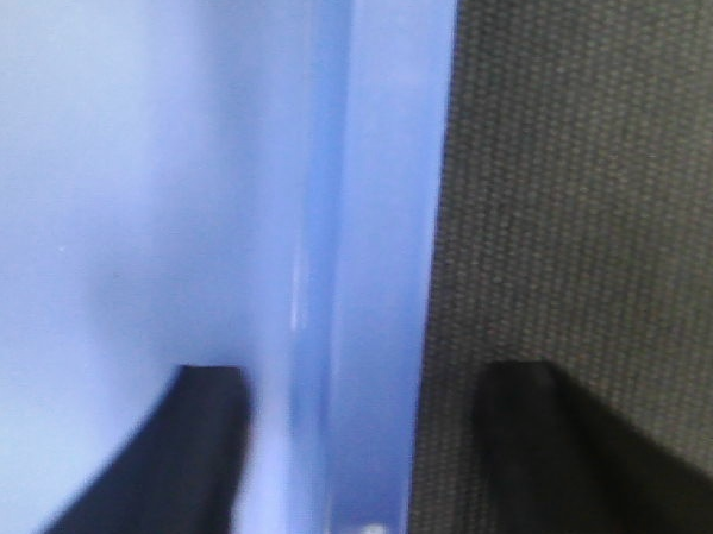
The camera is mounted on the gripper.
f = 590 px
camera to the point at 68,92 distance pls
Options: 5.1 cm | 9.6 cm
9.6 cm
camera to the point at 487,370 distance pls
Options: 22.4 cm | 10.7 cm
10.7 cm
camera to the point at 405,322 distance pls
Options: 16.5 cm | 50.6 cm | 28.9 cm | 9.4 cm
9.4 cm
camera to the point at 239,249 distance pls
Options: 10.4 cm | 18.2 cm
10.4 cm
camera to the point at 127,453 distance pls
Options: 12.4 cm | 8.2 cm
8.2 cm
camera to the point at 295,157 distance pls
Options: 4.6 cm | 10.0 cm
10.0 cm
